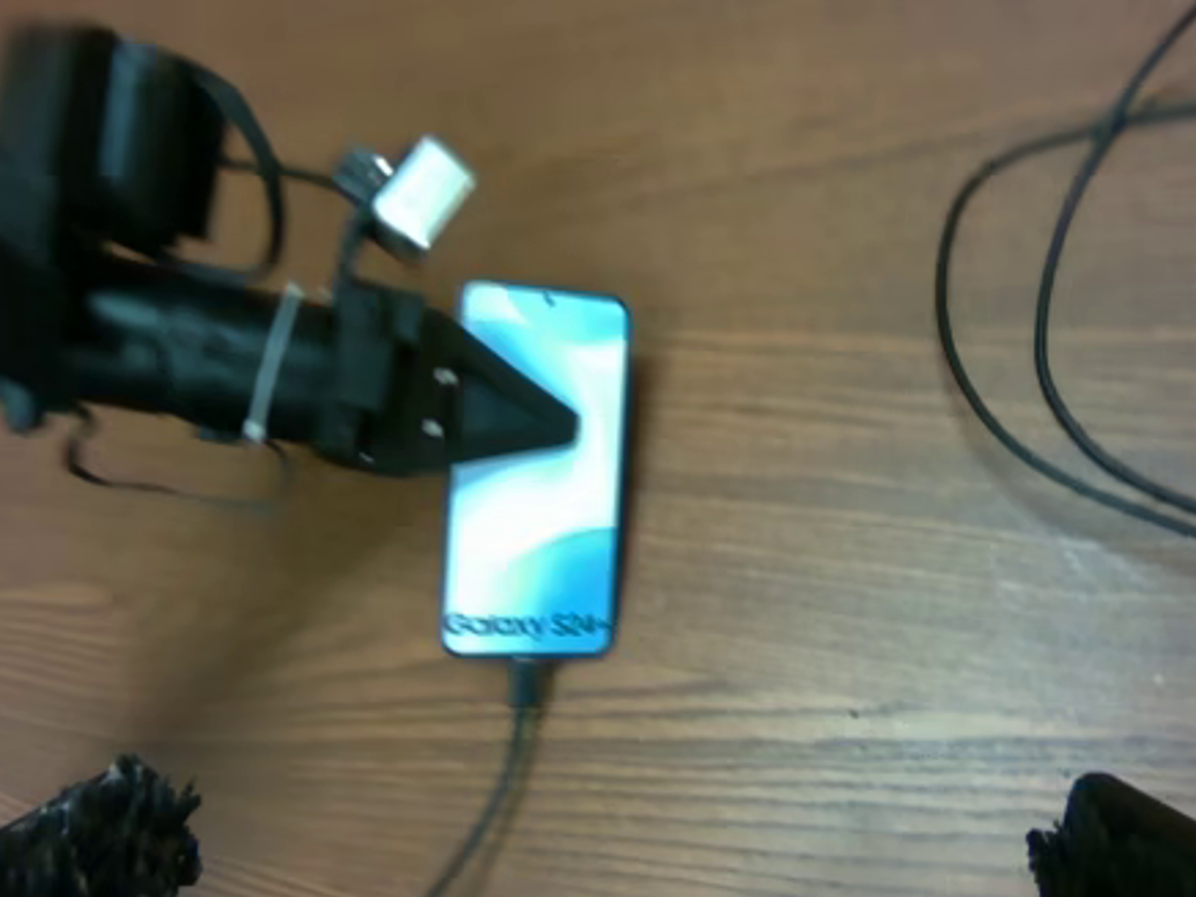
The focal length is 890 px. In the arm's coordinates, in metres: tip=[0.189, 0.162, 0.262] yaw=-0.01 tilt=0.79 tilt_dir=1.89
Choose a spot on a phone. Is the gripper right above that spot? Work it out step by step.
Phone: at (533, 530)
Where the gripper would land: (856, 786)
Offset right in the image ≈ -0.131 m
Offset up in the image ≈ 0.107 m
Image right, in the arm's axes = (cos(yaw), sin(yaw)) = (cos(-0.01), sin(-0.01)) = (1.000, -0.010)
Image up, in the arm's axes = (-sin(yaw), cos(yaw)) = (0.010, 1.000)
Move = offset right × image right + offset up × image up = -0.131 × (1.000, -0.010) + 0.107 × (0.010, 1.000) = (-0.130, 0.108) m
Target = tip + move = (0.189, 0.162) + (-0.130, 0.108) = (0.059, 0.270) m
Length of the move = √((-0.130)² + 0.108²) = 0.169 m
Lined up (within 0.02 m)? 0.169 ≥ 0.02, so no
